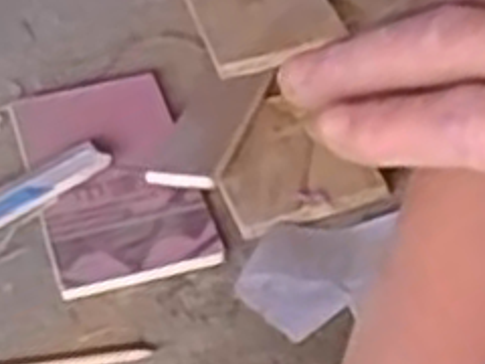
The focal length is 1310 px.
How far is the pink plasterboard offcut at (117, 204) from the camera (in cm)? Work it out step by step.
Edge pixels: (88, 82), (147, 283)
Physical size ≈ 15.6 cm
Size in pixels = √((147 - 88)² + (283 - 82)²) = 209 px
Depth = focal length × physical size / size in pixels = 1310 × 15.6 / 209 = 97.8 cm
